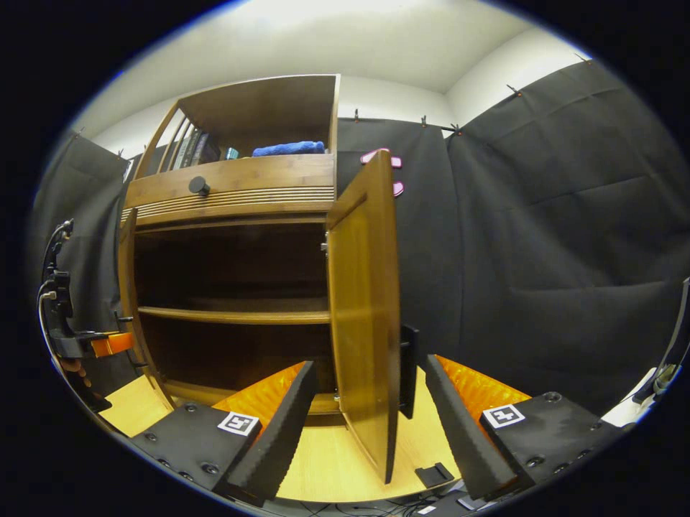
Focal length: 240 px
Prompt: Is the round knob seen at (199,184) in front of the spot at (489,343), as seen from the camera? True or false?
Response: True.

